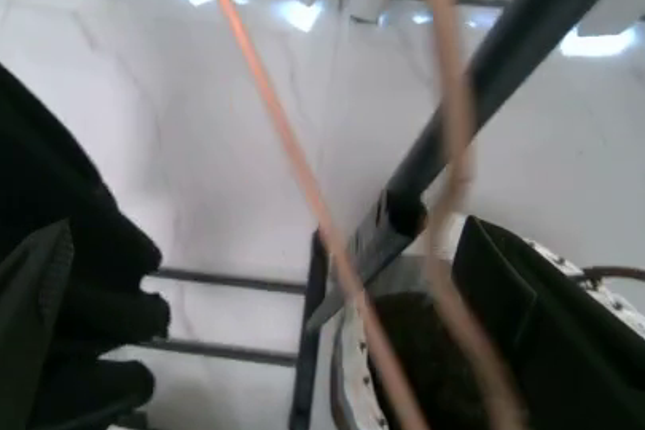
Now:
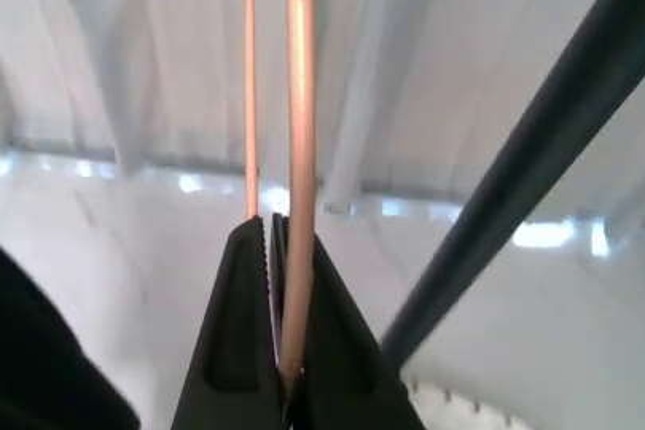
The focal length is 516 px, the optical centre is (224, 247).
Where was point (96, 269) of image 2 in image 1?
[104, 98]
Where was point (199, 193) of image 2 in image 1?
[211, 5]
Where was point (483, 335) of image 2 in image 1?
[514, 157]
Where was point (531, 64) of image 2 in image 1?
out of view
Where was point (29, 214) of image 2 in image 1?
[26, 38]
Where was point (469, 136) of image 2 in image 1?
out of view
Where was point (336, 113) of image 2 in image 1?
out of view
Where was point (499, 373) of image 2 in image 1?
[525, 196]
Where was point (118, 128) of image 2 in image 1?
out of view
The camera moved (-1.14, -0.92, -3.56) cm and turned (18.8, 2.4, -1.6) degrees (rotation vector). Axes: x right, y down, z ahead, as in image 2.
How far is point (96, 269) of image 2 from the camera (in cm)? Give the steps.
Match in image 1: (104, 98)
Lens distortion: small
With the camera's turn undone = (104, 98) rotated by (-18.8, -2.4, 1.6) degrees = (88, 267)
Parallax in x = 88 − 96 = -8 px, too small to triangulate
Estimated depth ≈ 126.3 cm
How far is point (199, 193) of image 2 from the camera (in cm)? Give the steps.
Match in image 1: (211, 5)
Lens distortion: small
With the camera's turn undone = (211, 5) rotated by (-18.8, -2.4, 1.6) degrees = (195, 189)
Parallax in x = 195 − 199 = -4 px, too small to triangulate
Estimated depth ≈ 139.3 cm
